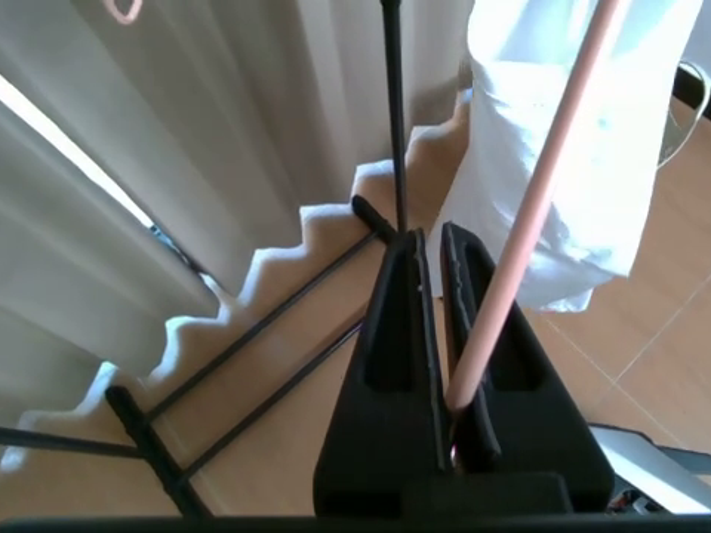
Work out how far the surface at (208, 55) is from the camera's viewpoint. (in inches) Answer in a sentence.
The surface at (208, 55) has a depth from the camera of 28 in.
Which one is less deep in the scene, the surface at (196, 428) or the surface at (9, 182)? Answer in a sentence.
In the depth comparison of the surface at (196, 428) and the surface at (9, 182), the closer one is the surface at (9, 182).
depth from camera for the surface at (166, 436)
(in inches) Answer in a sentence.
From the viewpoint of this photo, the surface at (166, 436) is 44 in away.
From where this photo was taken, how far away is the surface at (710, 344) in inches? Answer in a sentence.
From the viewpoint of this photo, the surface at (710, 344) is 41 in away.
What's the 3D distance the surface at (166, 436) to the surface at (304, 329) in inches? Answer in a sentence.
The segment joining the surface at (166, 436) and the surface at (304, 329) has a length of 15 in.
